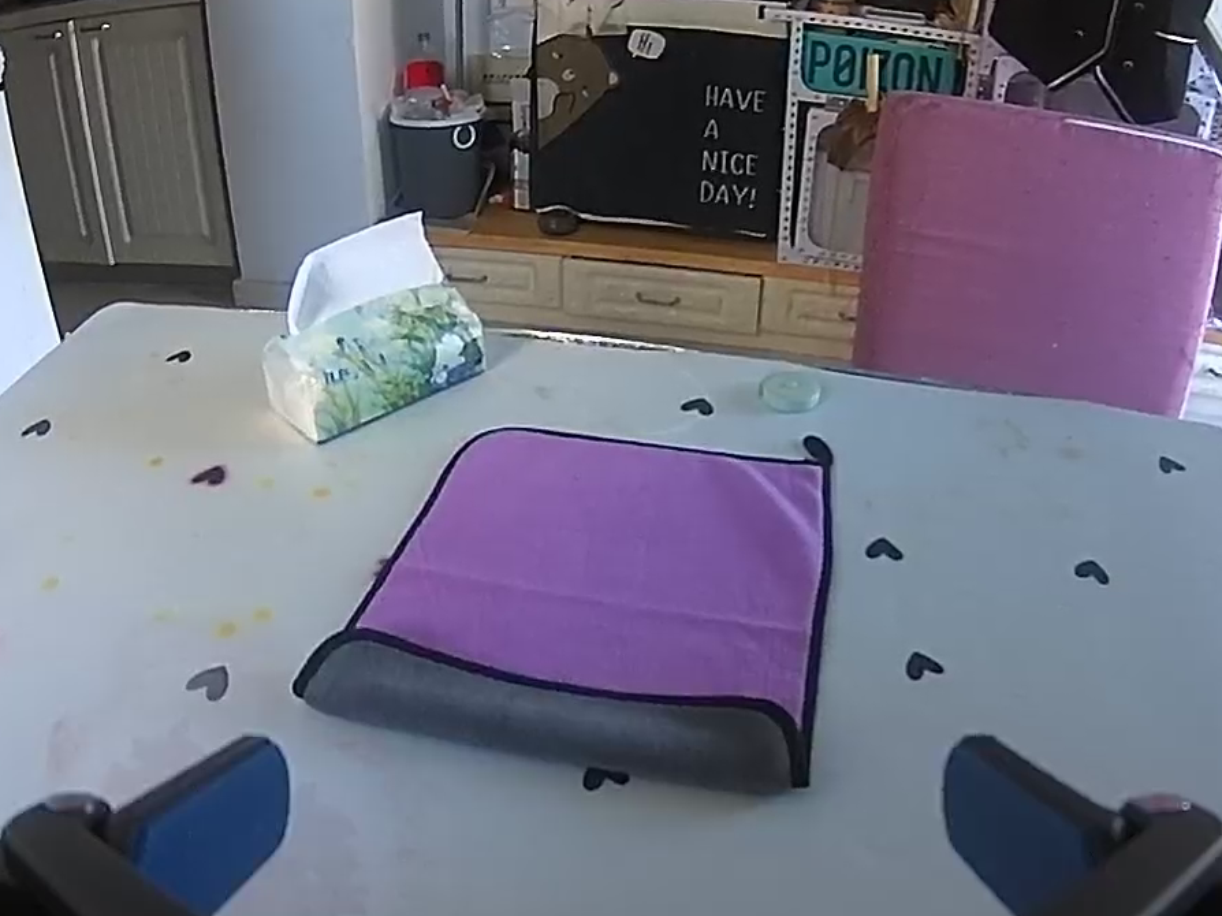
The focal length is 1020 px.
Before the grasp: does the tissue box located at column 394, row 350 fit within a 40 millimeters grip aperture?
No
The length of the tissue box located at column 394, row 350 is what? Answer in a sentence.
Measured end to end, the tissue box located at column 394, row 350 is approximately 190 millimeters.
Work out how far the tissue box located at column 394, row 350 is from the camera's viewpoint. Answer in a sentence.
From where the picture was taken, the tissue box located at column 394, row 350 is about 821 millimeters away.
